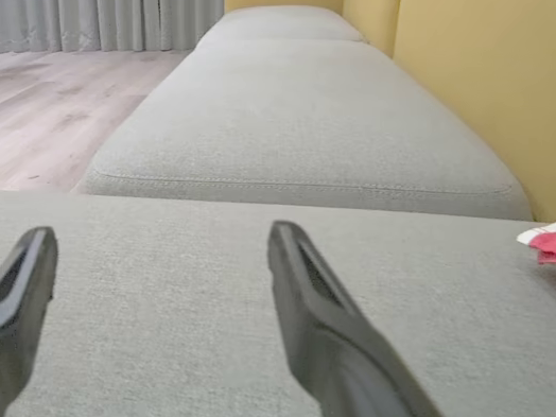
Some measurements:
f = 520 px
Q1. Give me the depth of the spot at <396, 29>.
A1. 163.1 centimetres from the camera.

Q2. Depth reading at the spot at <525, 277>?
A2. Maybe 39.1 centimetres.

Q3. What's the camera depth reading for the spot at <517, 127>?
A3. The camera is 77.7 centimetres from the spot at <517, 127>.

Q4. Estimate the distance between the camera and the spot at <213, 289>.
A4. 33.4 centimetres or so.

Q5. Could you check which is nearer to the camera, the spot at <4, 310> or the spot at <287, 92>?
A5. The spot at <4, 310> is in front.

